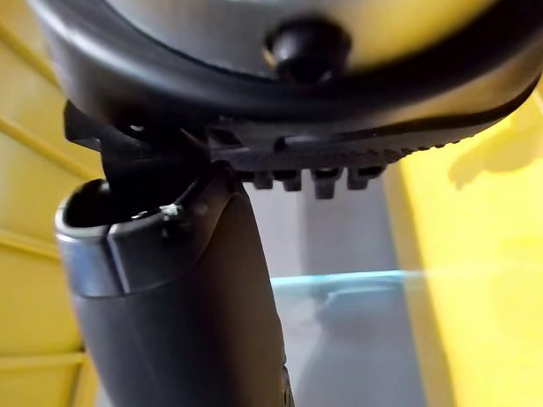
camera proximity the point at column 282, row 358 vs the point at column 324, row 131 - The point at column 324, row 131.
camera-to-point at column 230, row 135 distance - 0.07 m.
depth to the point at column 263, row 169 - 0.09 m.
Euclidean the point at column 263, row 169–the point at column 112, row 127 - 0.05 m.
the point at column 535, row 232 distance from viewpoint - 0.14 m.
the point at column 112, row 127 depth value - 0.07 m.
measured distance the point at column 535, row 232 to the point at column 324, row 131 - 0.16 m.
